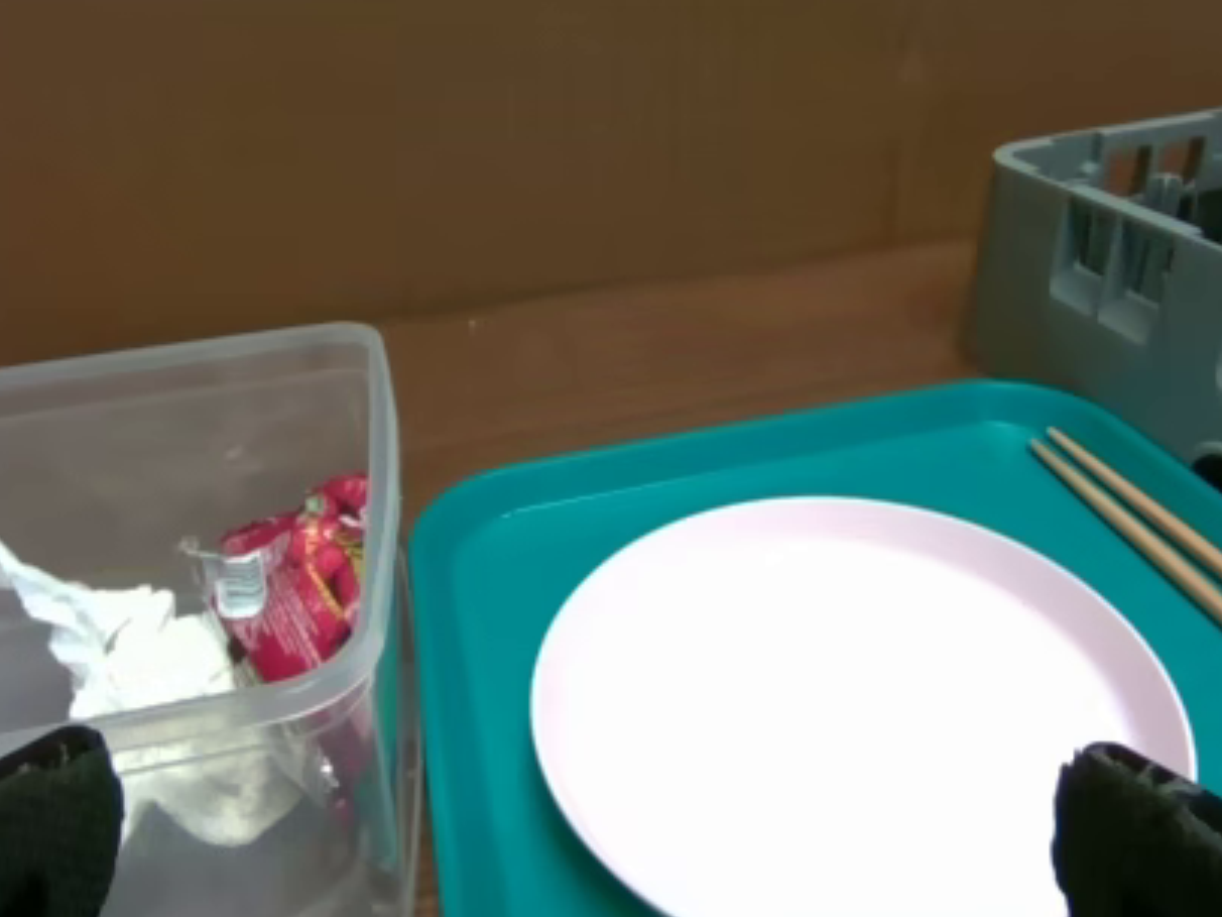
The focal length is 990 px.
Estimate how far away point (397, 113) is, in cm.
55.3
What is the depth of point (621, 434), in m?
0.469
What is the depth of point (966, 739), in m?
0.287
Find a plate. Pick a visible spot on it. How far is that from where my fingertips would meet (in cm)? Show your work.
Where the fingertips would meet: pixel (583, 783), depth: about 9.5 cm
Plate: pixel (827, 685), depth: about 30.9 cm
Forward = object depth - fingertip depth = 30.9 - 9.5 = 21.4 cm
Right of the fingertips: about 7.5 cm
Down from the fingertips: about 4.5 cm
Straight-line distance = sqrt(forward^2 + right^2 + down^2) = sqrt(21.4^2 + 7.5^2 + 4.5^2) = 23.1 cm
